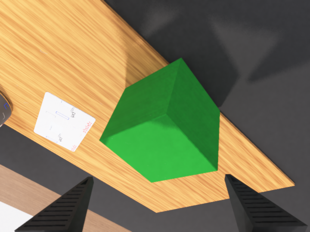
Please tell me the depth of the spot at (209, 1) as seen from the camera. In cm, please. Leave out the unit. 13
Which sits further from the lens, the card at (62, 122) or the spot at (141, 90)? card at (62, 122)
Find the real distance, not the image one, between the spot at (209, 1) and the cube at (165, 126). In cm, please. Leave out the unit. 8
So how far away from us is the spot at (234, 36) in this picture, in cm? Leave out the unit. 14
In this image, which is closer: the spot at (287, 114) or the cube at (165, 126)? cube at (165, 126)
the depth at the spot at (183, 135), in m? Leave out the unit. 0.13
